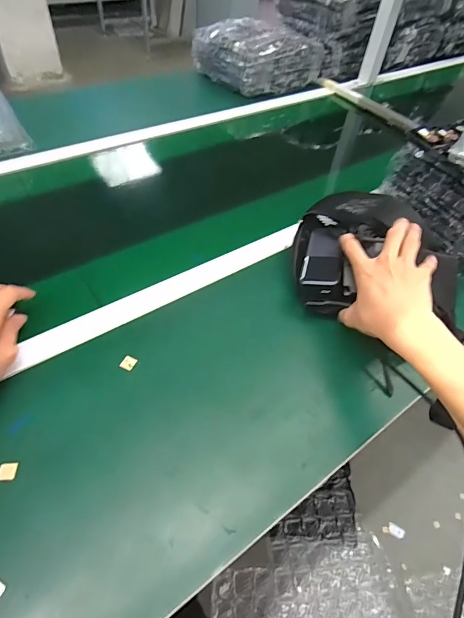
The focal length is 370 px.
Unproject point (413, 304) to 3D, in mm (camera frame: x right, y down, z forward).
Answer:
(192, -4, 394)

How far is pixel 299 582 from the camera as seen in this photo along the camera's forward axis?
2.949 ft

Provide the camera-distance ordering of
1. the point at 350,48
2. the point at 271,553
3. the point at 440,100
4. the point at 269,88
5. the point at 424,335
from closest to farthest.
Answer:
the point at 424,335 → the point at 271,553 → the point at 269,88 → the point at 350,48 → the point at 440,100

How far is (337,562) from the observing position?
3.056 feet

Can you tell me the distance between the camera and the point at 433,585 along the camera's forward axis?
3.072ft

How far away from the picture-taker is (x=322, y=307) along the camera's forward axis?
51.9 centimetres

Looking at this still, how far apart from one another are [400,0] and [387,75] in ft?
0.834

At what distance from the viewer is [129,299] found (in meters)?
0.515

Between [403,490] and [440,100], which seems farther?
[440,100]

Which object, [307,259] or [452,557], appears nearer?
[307,259]

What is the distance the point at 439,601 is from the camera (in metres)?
0.911

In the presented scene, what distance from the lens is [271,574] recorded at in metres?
0.907

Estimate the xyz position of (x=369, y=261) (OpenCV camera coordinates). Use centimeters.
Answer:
(17.1, -5.9, 46.3)

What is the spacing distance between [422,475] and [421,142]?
36.40 inches

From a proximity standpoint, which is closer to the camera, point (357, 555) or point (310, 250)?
point (310, 250)

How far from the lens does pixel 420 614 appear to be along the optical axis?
0.900 metres

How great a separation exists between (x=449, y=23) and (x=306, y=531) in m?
1.717

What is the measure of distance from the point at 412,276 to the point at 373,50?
1017 millimetres

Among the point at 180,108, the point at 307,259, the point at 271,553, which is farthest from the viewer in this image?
the point at 180,108

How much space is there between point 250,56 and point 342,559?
1.291 metres

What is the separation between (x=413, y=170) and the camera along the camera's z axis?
655 millimetres

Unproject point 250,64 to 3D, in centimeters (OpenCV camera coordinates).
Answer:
(4.6, -61.7, 94.1)

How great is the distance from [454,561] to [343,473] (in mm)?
332
